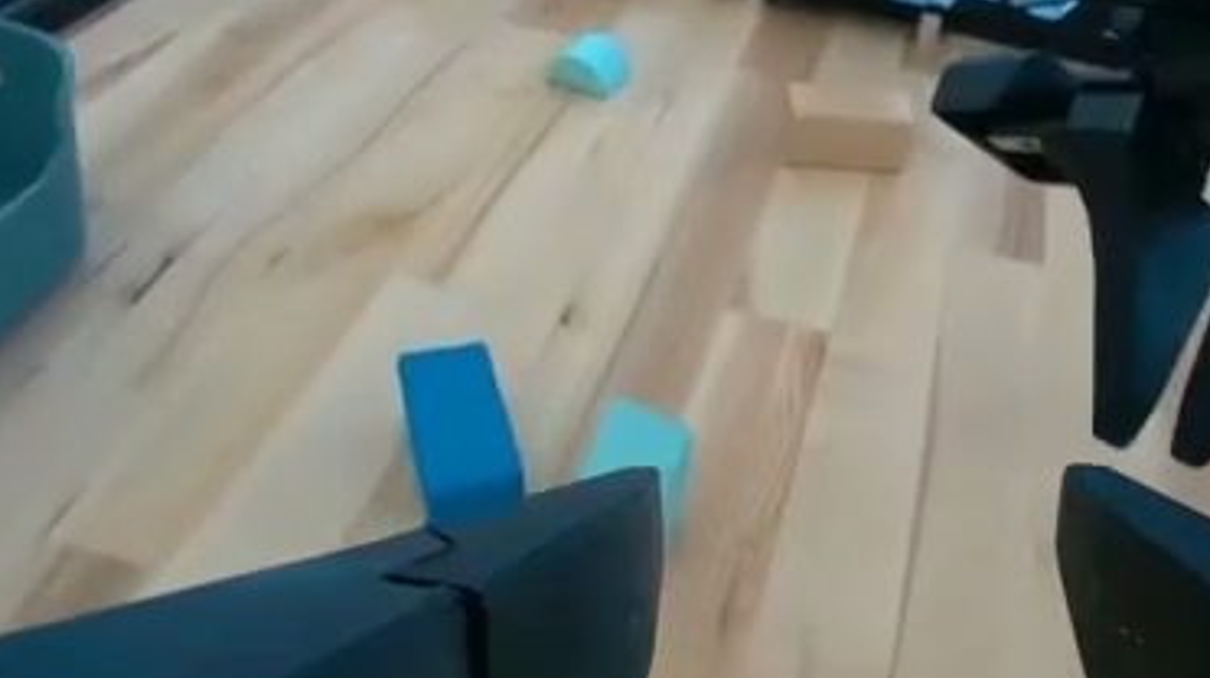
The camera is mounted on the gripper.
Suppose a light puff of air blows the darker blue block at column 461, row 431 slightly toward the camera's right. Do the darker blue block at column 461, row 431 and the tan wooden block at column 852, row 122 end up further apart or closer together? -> Closer together
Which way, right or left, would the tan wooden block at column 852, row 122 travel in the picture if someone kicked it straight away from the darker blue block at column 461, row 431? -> Right
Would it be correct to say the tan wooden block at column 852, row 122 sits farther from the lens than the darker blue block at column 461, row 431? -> Yes
